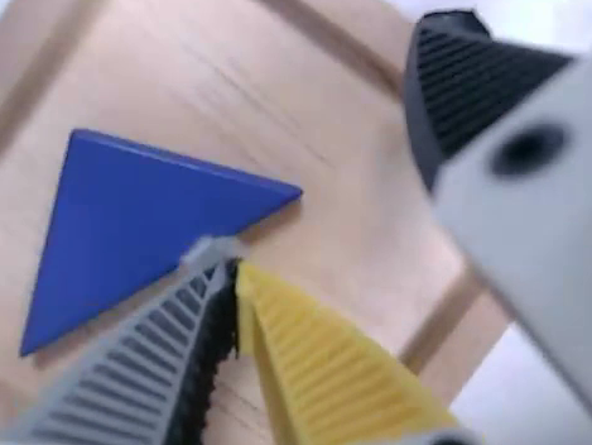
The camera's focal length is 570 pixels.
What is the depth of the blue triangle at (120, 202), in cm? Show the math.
Real size ~ 3.4 cm
Edges: (78, 130), (163, 276)
Size in the image = sqrt((163 - 78)**2 + (276 - 130)**2) = 169 px
Distance from the camera = focal length * real size / size in the image = 570 * 3.4 / 169 = 11.5 cm
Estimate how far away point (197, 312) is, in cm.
10.3
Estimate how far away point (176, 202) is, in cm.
11.7
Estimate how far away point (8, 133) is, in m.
0.122
